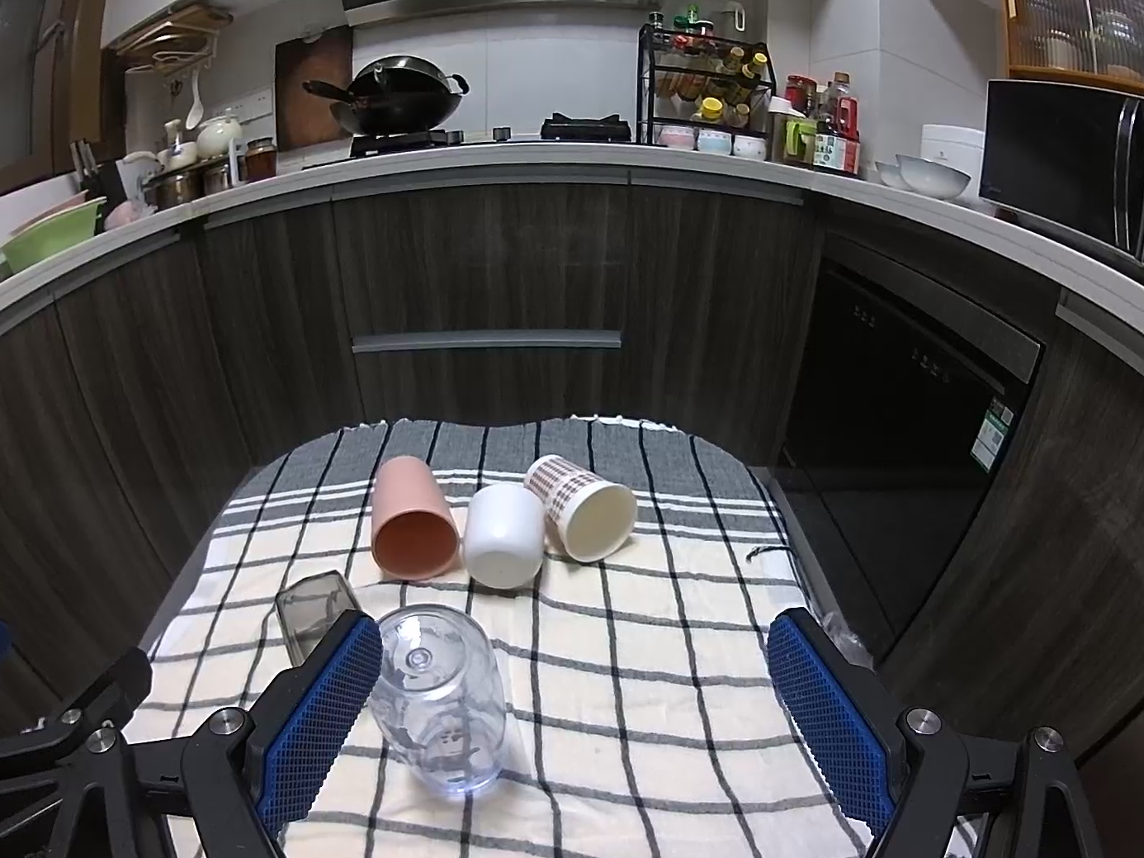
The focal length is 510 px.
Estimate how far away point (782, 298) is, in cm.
98.0
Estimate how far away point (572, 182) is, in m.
0.849
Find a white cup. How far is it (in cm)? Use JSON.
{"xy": [504, 523], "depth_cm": 39.1}
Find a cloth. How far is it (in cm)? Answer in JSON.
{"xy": [659, 824], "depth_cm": 25.0}
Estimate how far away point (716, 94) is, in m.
1.054
